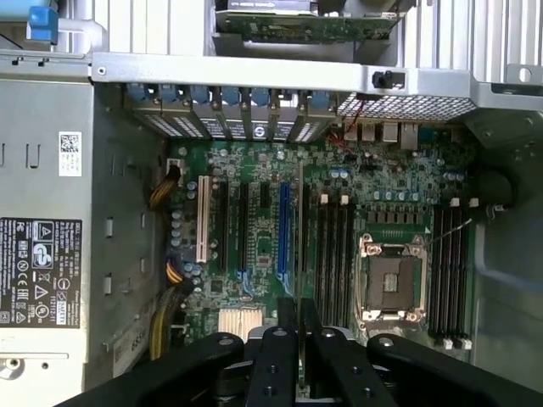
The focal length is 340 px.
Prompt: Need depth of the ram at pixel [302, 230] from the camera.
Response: roughly 34.6 centimeters

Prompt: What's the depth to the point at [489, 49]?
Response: roughly 37.8 centimeters

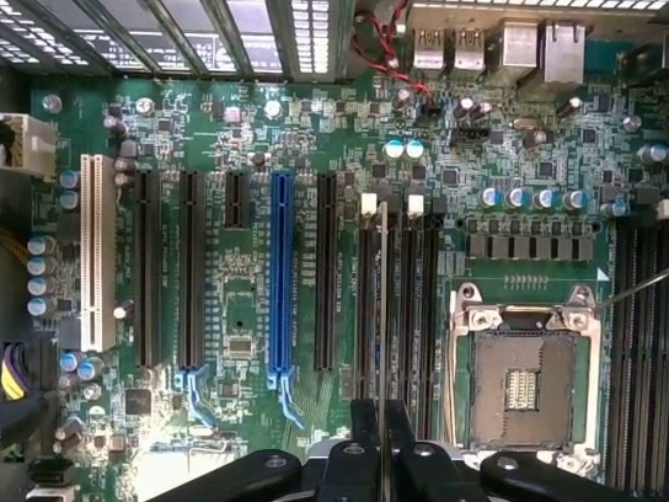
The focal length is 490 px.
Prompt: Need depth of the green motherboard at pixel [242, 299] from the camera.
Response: roughly 22.7 centimeters

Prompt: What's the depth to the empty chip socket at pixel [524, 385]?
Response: roughly 22.8 centimeters

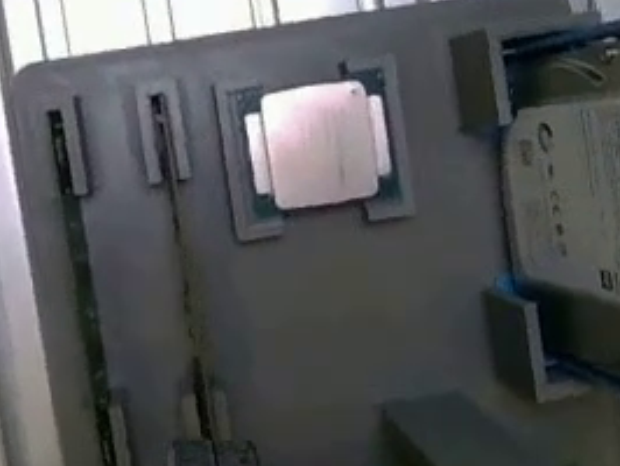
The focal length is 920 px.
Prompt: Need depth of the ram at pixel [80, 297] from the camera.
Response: roughly 33.2 centimeters

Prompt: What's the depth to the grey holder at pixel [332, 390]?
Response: roughly 35.1 centimeters

